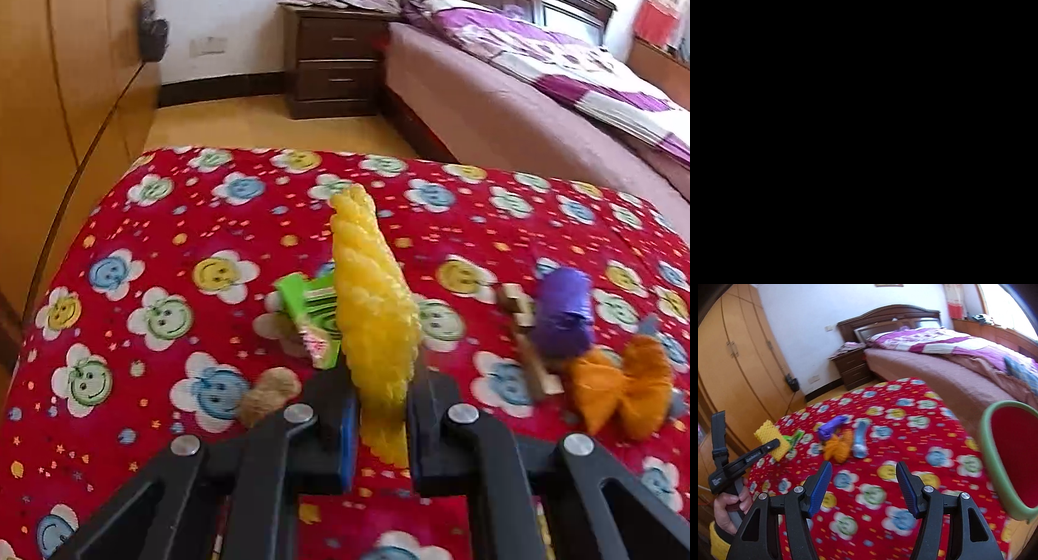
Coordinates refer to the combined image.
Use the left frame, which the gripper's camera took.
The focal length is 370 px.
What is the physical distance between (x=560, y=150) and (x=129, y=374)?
0.907 metres

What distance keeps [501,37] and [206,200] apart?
4.984 feet

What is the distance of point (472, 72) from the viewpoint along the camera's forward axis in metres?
0.997

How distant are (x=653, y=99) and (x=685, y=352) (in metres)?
1.836

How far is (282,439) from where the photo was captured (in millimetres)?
74

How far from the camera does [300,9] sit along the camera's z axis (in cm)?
122.7

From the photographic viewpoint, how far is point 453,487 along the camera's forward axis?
67 mm

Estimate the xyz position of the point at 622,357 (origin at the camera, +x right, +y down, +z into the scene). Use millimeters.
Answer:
(161, 51, 173)

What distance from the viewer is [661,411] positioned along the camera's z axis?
0.444 feet

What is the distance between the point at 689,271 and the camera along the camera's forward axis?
245mm

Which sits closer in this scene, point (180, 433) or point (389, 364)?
point (389, 364)

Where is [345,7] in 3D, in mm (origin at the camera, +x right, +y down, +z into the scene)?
(-28, -1135, 1265)

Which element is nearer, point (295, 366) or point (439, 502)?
point (439, 502)

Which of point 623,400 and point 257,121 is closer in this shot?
point 623,400

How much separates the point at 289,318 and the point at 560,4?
2692 mm

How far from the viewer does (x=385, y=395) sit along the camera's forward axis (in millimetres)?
90

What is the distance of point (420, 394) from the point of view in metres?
0.087

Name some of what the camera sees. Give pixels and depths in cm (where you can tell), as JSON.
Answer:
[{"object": "orange wad", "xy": [625, 392], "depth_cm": 15.2}, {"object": "green wrapper", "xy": [309, 316]}, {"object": "peanut shell", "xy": [269, 395], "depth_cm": 15.4}, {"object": "red table", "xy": [160, 385], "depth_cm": 16.1}, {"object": "yellow foam net", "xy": [376, 319]}, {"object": "purple wad", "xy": [564, 310], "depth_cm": 16.8}]
